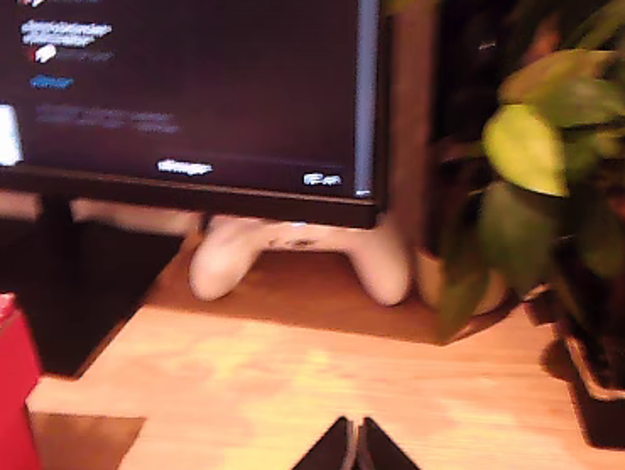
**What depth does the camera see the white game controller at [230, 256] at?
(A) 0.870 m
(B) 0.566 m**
(B)

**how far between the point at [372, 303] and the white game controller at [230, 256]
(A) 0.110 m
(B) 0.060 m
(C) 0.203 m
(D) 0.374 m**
(A)

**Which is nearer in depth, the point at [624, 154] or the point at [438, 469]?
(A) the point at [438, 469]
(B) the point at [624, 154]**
(B)

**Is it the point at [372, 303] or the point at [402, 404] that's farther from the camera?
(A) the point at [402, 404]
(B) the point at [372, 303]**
(B)

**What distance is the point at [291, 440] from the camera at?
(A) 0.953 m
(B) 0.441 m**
(B)

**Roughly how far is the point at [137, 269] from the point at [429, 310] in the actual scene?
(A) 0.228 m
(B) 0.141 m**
(A)

